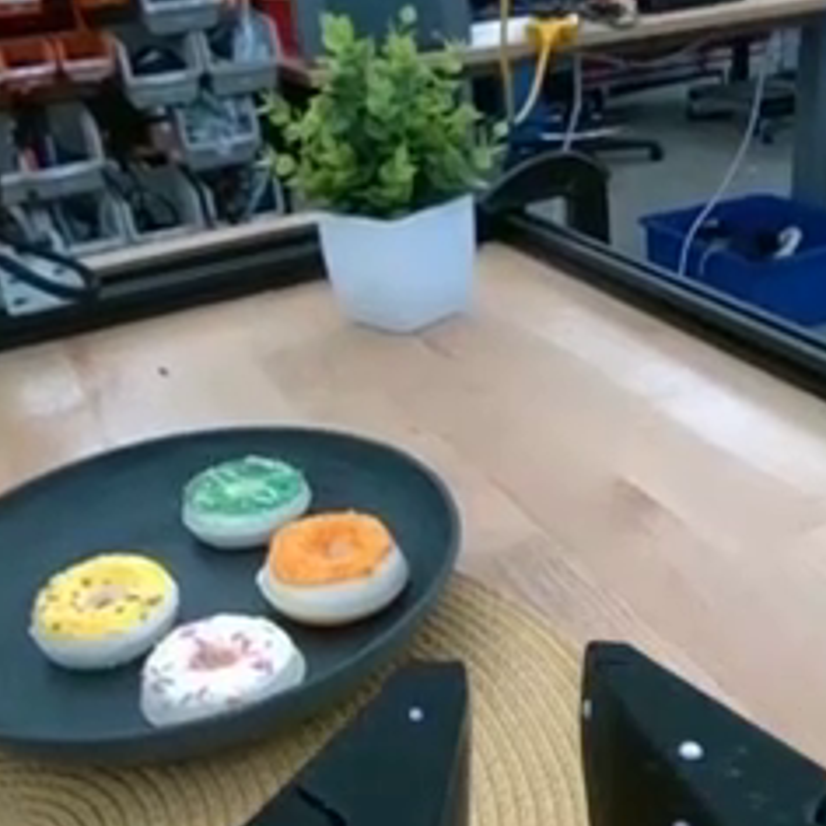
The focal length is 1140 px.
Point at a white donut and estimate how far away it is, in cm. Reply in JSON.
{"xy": [225, 663], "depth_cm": 33.8}
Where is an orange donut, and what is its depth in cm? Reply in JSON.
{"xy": [334, 544], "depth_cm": 38.4}
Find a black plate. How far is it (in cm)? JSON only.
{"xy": [103, 505], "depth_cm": 44.8}
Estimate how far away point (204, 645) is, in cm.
34.7
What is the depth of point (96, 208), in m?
2.187
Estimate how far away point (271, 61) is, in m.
2.112
